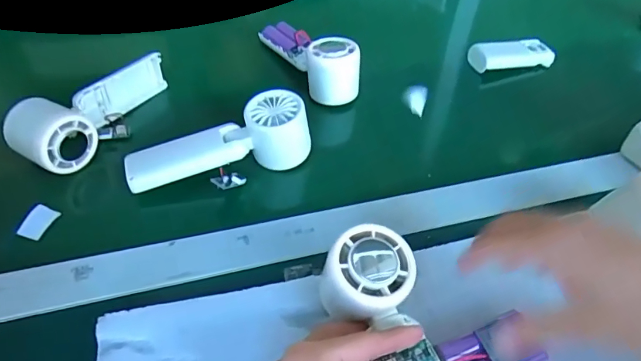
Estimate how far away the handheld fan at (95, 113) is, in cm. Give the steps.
Edges: (6, 142), (168, 84)
Real size ≈ 16.9 cm
Apparent size = √((168 - 6)² + (142 - 84)²) = 172 px
Focal length ≈ 460 px
Depth = focal length × real size / apparent size = 460 × 16.9 / 172 = 45.2 cm
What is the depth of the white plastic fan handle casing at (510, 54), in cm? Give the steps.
Edges: (466, 60), (554, 52)
Real size ≈ 10.8 cm
Apparent size = √((554 - 466)² + (60 - 52)²) = 88 px
Depth = focal length × real size / apparent size = 460 × 10.8 / 88 = 56.5 cm
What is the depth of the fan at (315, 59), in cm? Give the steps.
Edges: (258, 36), (360, 63)
Real size ≈ 12.2 cm
Apparent size = √((360 - 258)² + (63 - 36)²) = 106 px
Depth = focal length × real size / apparent size = 460 × 12.2 / 106 = 52.9 cm
